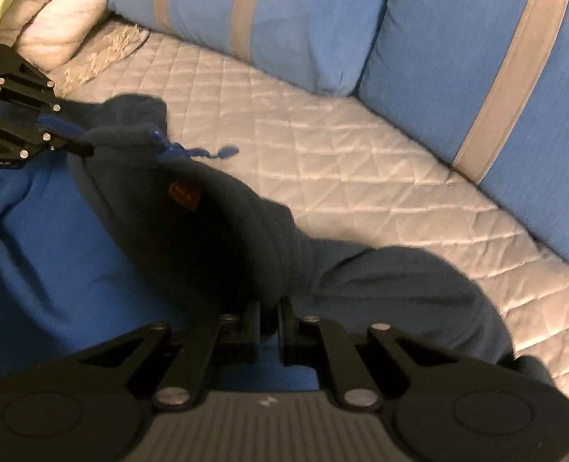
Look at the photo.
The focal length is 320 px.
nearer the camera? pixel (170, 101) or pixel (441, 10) pixel (441, 10)
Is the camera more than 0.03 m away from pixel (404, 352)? yes
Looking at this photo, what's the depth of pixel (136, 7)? 0.481 m
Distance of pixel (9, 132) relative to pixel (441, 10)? 0.436 m
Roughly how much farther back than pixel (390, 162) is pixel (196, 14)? 0.077 m
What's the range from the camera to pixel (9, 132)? 0.159 m
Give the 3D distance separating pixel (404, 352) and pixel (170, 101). 0.452 m
